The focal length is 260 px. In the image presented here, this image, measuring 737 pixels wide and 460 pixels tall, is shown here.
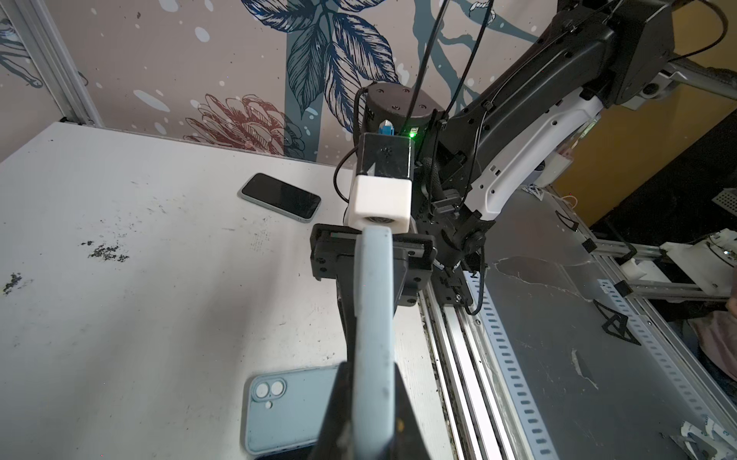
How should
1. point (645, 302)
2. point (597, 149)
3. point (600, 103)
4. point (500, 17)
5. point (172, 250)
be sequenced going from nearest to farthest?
point (600, 103), point (172, 250), point (500, 17), point (645, 302), point (597, 149)

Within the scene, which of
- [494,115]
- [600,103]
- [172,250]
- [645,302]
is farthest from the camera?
[645,302]

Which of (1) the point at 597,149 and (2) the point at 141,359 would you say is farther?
(1) the point at 597,149

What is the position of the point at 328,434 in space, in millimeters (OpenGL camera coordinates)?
(-9, -47, -62)

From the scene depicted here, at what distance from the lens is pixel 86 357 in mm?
301

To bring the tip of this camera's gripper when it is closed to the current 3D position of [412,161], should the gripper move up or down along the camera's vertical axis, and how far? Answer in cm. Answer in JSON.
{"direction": "up", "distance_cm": 8.2}

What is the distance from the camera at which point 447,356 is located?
1.362ft

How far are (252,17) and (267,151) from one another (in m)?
0.278

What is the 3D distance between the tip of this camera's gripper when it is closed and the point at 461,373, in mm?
383

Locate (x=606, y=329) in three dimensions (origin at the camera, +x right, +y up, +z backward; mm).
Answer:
(494, -204, -534)

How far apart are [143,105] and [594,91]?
2.653ft

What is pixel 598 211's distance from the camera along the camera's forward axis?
1121mm

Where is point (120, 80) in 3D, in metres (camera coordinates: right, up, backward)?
(-0.508, 0.277, -0.534)

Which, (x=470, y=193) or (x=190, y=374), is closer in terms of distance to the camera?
(x=190, y=374)

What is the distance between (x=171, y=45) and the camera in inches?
19.50

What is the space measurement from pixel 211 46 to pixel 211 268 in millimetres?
402

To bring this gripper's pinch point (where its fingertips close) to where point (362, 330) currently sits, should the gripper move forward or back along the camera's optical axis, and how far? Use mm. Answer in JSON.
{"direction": "back", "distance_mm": 21}

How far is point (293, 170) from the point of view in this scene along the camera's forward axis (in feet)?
1.982

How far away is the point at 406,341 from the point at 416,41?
1.749 feet

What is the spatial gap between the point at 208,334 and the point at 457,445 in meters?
0.361

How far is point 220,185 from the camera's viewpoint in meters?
0.518

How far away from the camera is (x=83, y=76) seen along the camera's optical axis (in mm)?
523

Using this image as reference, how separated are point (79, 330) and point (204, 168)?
0.319 metres

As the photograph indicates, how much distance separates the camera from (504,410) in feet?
1.264

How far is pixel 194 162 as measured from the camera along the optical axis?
54.0 cm

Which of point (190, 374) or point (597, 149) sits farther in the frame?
point (597, 149)

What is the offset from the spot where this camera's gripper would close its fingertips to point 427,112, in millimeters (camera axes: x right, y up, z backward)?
(53, 143, -133)
